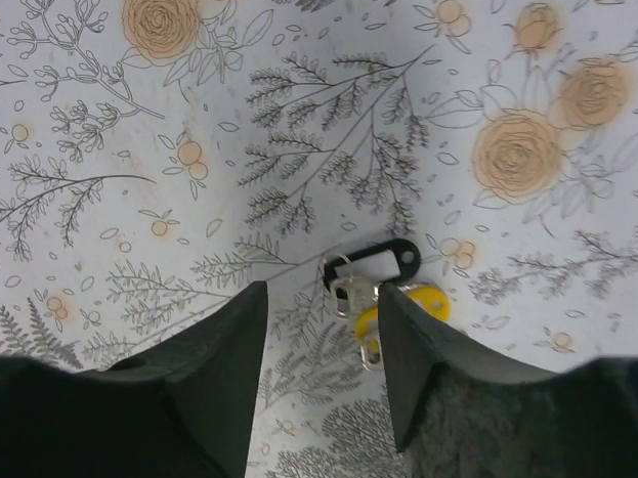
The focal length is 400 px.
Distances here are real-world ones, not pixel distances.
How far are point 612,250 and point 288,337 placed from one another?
0.16m

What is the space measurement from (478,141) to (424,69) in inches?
1.64

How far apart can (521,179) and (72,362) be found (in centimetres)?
25.7

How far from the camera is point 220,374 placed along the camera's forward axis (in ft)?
0.28

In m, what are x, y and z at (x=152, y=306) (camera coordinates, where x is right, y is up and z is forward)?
(-0.089, -0.036, 0.215)

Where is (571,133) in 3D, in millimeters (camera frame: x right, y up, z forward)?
(115, 48, 179)

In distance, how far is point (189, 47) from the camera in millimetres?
194

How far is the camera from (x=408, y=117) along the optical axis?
186 millimetres

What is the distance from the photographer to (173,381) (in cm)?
6.0

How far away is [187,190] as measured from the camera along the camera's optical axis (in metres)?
0.20

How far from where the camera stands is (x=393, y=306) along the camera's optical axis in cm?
11.9

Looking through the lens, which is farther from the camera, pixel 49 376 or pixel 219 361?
pixel 219 361

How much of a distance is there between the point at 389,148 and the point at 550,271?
9.6cm

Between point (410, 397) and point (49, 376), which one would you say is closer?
point (49, 376)

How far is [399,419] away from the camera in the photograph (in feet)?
0.36

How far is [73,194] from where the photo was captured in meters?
0.21

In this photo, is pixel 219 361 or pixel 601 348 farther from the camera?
pixel 601 348

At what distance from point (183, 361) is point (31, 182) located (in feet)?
0.64

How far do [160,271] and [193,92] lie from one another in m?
0.09

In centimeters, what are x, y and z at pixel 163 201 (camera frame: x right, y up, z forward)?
(-8.0, 1.9, 20.6)

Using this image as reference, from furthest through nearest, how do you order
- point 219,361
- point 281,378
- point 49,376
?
point 281,378, point 219,361, point 49,376

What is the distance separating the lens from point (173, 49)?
0.639 ft

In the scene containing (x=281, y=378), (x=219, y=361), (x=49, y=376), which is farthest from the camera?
(x=281, y=378)
